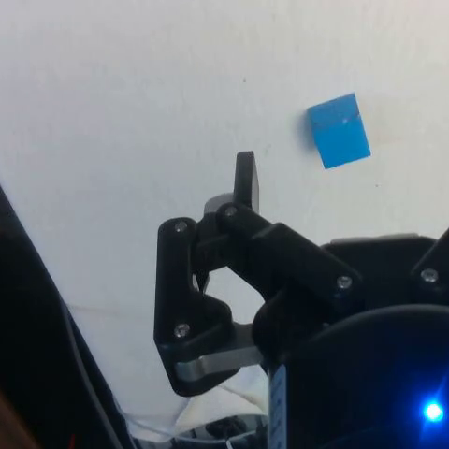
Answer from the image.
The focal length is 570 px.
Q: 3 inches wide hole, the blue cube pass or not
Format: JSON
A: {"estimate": true}
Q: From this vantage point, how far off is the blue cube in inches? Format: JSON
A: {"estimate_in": 22.0}
